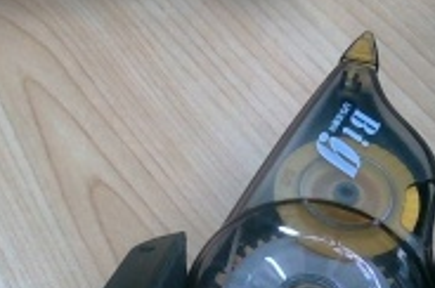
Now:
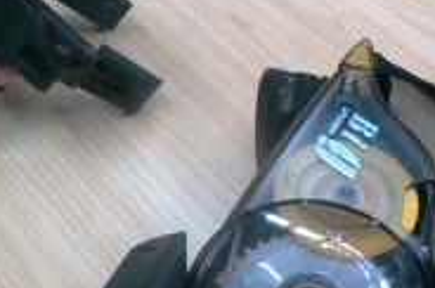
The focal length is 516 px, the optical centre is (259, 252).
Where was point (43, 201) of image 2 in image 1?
[189, 65]
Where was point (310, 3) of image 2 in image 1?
out of view
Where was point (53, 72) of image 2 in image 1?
moved
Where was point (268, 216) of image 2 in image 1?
moved
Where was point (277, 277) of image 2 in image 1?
moved
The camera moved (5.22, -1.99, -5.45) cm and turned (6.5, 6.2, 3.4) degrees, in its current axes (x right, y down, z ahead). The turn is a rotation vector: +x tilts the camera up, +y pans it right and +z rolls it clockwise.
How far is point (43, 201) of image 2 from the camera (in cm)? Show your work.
Match in image 1: (189, 65)
Lens distortion: small
Without the rotation = (189, 65) rotated by (-6.5, -6.2, -3.4) degrees = (125, 132)
Parallax in x = 125 − 43 = 82 px
Pixels from centre = 125 − 259 = -134 px
Depth = (focal length × move right − pixels from centre × move ahead) ÷ parallax = (516 × 5.22 − (-134) × (-5.45)) ÷ 82 = (2693.52 − 730.3) ÷ 82 = 1963.22 ÷ 82 = 23.9 cm
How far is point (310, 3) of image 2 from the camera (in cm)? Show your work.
Match in image 1: out of view, so can't triangulate
Depth by eye ≈ 36.3 cm
